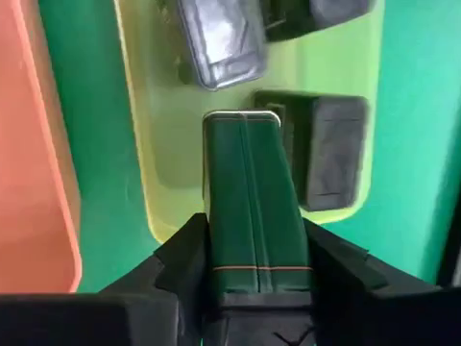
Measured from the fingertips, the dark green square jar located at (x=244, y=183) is 2.2 centimetres away.
